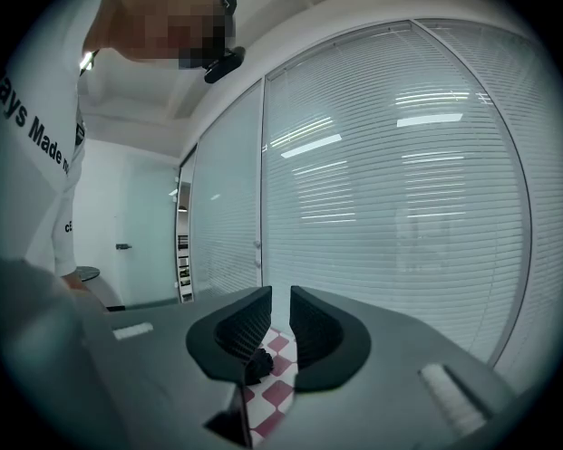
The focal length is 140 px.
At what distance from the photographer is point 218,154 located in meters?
1.16

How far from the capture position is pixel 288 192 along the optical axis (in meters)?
0.63

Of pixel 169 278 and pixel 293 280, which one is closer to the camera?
pixel 293 280

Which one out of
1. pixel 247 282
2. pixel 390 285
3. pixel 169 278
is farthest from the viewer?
pixel 169 278

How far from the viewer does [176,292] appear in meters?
2.18

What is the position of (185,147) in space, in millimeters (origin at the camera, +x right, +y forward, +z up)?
(-1787, 2035, 1433)

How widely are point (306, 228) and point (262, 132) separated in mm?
688

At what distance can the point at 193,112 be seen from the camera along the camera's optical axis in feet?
7.06

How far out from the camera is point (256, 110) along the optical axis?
0.86m

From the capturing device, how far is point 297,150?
0.59 m

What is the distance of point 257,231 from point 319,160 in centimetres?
46.5

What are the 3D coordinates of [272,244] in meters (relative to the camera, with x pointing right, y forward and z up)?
(-0.045, 0.676, -0.095)

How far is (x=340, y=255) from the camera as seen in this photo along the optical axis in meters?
0.48

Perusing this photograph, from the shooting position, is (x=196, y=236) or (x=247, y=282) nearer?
(x=247, y=282)

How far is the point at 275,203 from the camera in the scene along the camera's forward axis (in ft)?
2.21

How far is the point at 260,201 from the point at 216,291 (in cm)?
92.2

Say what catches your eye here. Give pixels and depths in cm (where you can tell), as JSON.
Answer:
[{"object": "umbrella", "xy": [259, 364]}, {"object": "shelf", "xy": [183, 259], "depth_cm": 231.7}]

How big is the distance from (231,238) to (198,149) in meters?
1.51
